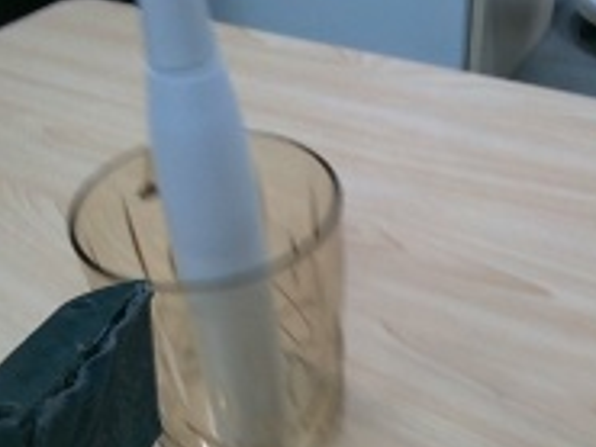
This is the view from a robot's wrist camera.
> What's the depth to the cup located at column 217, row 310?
189 millimeters
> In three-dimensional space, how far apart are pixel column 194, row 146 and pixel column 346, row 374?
137 millimeters
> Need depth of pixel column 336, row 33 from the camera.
1562 millimeters
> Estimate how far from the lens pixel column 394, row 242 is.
339 millimeters
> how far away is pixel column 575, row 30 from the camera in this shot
1787 millimeters
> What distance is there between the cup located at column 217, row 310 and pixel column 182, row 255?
18 millimeters
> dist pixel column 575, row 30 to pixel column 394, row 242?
1670 millimeters
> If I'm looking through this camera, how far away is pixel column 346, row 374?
276 millimeters
